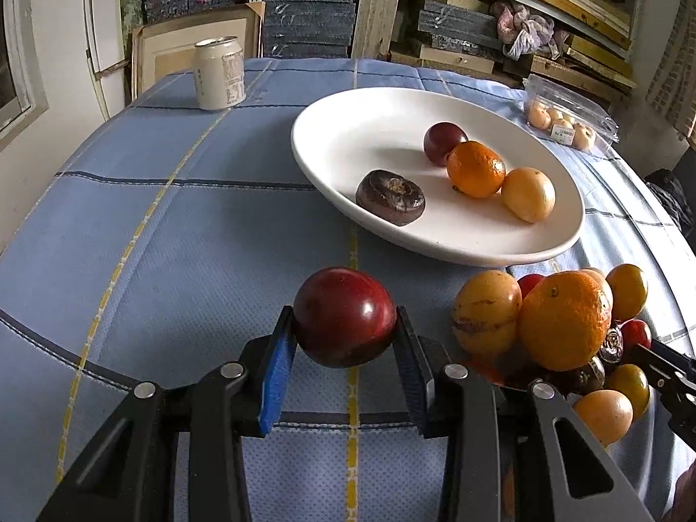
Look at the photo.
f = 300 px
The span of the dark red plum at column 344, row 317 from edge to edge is 4 cm.
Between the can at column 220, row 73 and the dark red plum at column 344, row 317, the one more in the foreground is the dark red plum.
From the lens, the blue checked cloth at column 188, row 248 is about 18 cm away.
